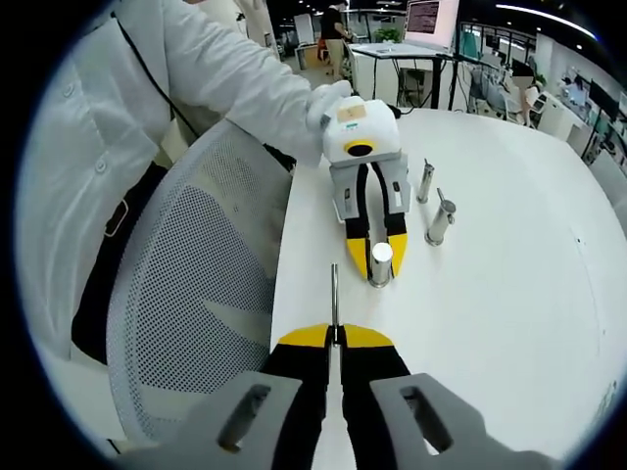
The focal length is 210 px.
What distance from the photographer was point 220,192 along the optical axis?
24.5cm

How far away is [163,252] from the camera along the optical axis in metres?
0.171

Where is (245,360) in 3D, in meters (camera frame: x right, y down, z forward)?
(-0.104, 0.158, 0.210)

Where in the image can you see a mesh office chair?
(195, 295)

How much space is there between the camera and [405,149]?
0.365 metres

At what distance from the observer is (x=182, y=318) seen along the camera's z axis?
6.58 inches

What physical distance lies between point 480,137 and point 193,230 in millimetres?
622

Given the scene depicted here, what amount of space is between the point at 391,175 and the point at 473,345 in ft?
0.704

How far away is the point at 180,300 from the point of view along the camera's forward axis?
0.563 ft

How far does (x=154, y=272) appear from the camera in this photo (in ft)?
0.512

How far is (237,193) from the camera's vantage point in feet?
0.875

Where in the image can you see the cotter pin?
[333, 292]

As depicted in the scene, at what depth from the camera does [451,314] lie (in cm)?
19.3

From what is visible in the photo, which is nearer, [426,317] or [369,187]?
[426,317]

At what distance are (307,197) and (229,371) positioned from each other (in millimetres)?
275

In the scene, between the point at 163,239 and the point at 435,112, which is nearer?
the point at 163,239

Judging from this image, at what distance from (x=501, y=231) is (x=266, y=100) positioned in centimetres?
39.7

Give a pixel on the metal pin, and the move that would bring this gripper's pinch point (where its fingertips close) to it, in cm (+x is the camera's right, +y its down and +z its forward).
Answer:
(380,261), offset (4.3, -3.8, 5.3)

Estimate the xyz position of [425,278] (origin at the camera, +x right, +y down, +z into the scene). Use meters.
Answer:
(0.117, 0.051, 0.223)

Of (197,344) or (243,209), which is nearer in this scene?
(197,344)
